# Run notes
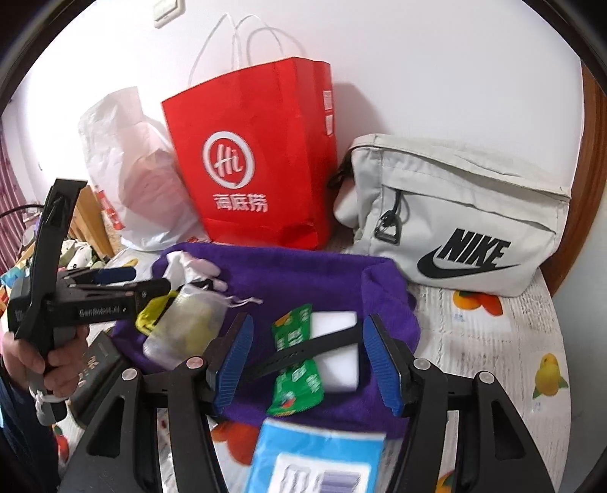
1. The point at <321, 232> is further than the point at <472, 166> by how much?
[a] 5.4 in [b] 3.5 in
[a] 5.4 in
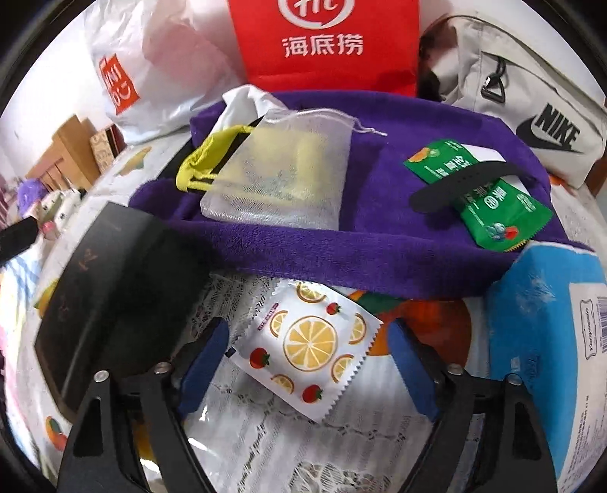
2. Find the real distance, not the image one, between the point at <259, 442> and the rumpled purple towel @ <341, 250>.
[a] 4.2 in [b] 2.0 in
[a] 4.2 in
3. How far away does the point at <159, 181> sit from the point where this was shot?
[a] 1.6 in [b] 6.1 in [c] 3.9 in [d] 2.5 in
[b] 6.1 in
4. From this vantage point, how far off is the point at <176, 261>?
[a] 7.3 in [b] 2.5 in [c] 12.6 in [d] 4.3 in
[d] 4.3 in
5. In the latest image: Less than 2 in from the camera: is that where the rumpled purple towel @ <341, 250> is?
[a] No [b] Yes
[a] No
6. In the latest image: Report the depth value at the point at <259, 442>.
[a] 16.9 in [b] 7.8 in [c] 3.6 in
[c] 3.6 in
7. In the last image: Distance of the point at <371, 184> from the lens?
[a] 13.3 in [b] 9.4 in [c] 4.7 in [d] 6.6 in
[d] 6.6 in
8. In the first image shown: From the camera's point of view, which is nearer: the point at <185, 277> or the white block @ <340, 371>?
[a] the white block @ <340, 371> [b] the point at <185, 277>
[a] the white block @ <340, 371>
